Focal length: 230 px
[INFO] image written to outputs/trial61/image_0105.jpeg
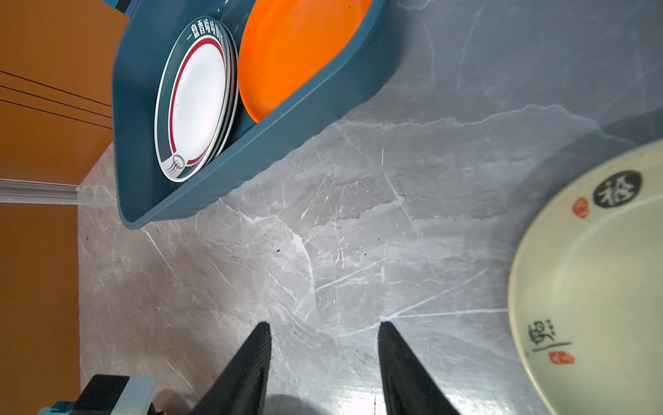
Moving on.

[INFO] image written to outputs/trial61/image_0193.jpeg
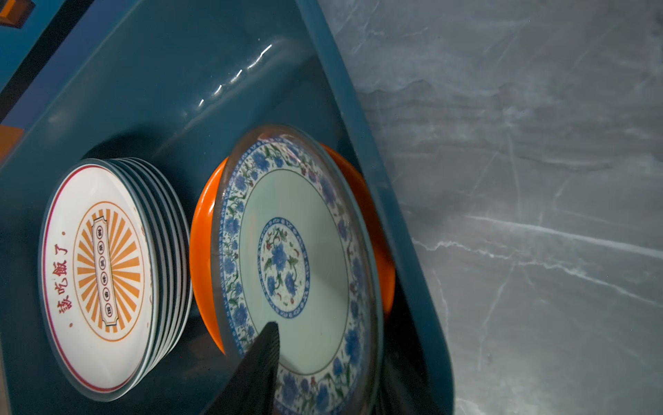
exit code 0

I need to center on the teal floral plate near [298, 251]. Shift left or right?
left
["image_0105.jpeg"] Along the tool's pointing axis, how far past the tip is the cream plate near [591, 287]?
around 2.2 centimetres
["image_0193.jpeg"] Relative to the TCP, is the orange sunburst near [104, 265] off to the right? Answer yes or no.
no
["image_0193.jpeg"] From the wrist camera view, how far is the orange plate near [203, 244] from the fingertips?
around 12.2 centimetres
